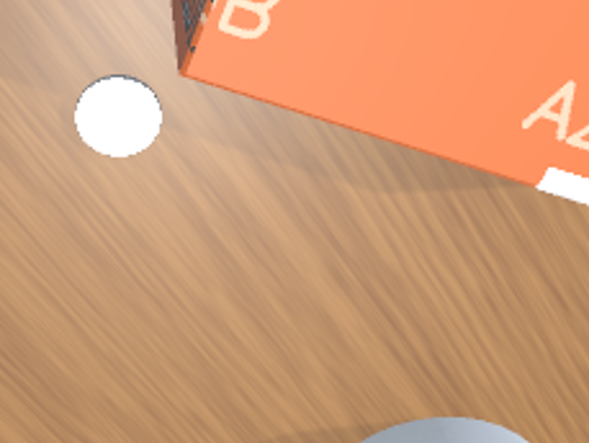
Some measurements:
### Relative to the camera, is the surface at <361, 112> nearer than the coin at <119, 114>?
Yes

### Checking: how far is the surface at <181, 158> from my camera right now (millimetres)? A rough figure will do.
193

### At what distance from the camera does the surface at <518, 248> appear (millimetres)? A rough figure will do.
218

